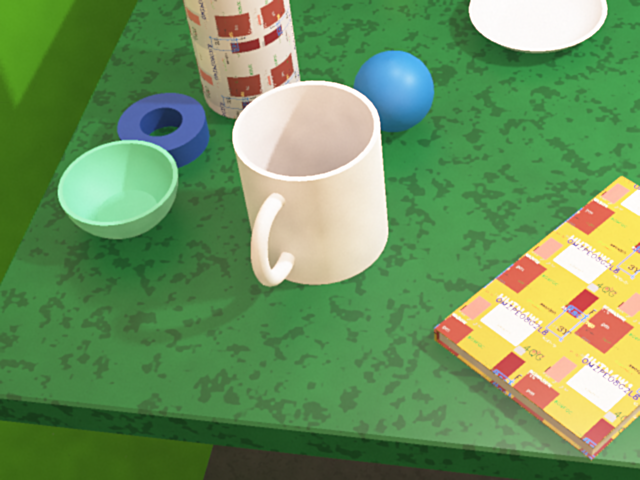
Is the book at 565,324 set back farther from the camera than the ball at 396,89?
=> no
Does the bowl at 119,188 or the mug at 317,209 sit farther from the camera?
=> bowl
Please tell me the depth of the surface at 278,154 as seen from the camera. In mm, please. Just the number.
=> 783
Quick one: depth of the surface at 235,175, in mm? Just the number.
=> 835
Give the depth of the surface at 66,399 relative to the camera. In mm, please. Just the number.
=> 715
How far back from the lens is the surface at 612,223, in mm? Just the number.
=> 751
